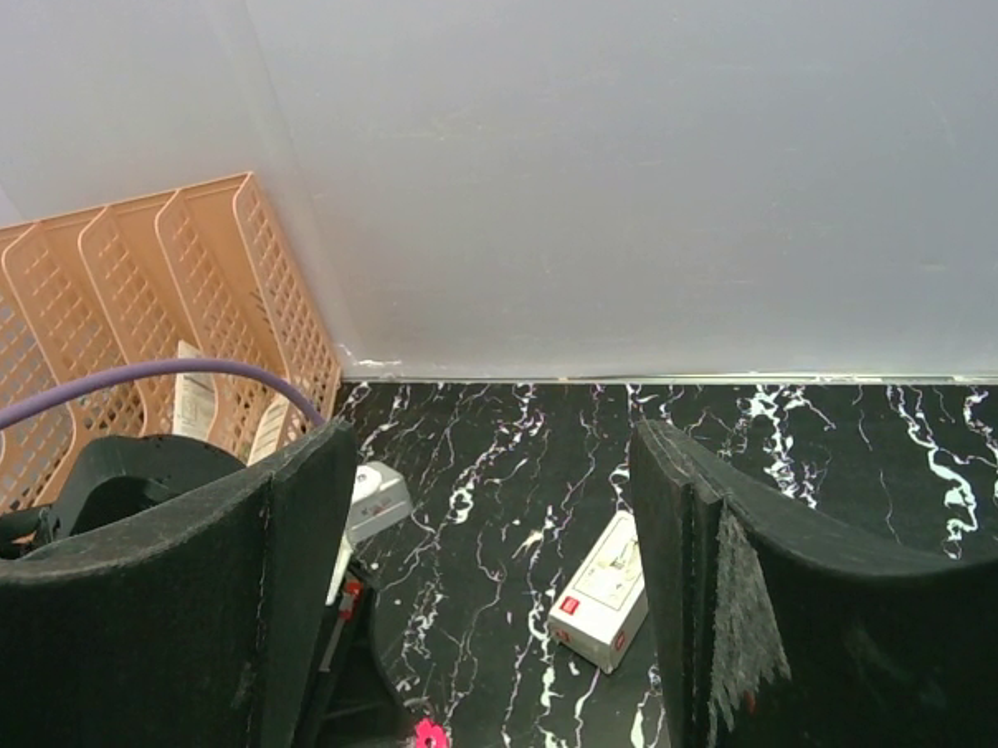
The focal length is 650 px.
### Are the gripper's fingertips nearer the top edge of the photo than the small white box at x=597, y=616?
yes

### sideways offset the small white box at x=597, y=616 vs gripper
right 6.1 centimeters

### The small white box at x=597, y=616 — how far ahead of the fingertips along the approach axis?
7.4 centimeters

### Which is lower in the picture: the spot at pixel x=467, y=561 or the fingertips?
the spot at pixel x=467, y=561

